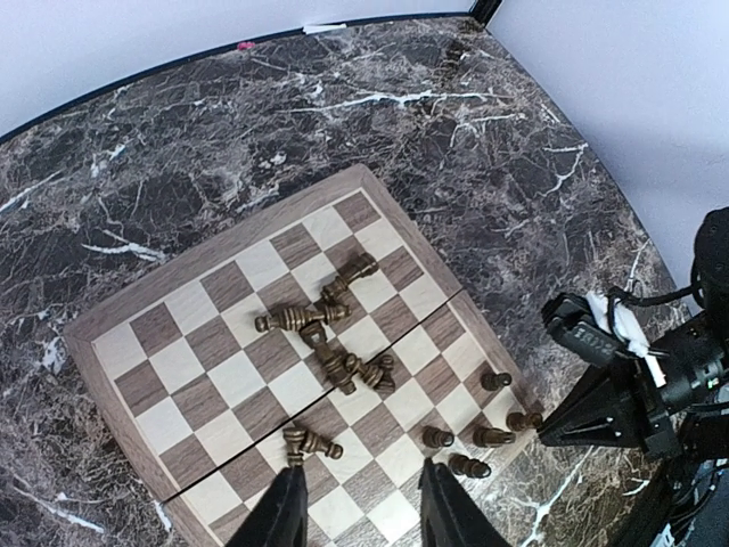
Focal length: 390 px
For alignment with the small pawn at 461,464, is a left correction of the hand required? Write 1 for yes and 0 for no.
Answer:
0
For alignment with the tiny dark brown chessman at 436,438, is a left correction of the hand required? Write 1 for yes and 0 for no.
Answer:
0
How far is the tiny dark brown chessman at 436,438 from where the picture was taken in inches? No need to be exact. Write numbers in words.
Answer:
Ten inches.
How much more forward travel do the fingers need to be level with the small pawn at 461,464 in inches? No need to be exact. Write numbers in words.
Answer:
Five inches.
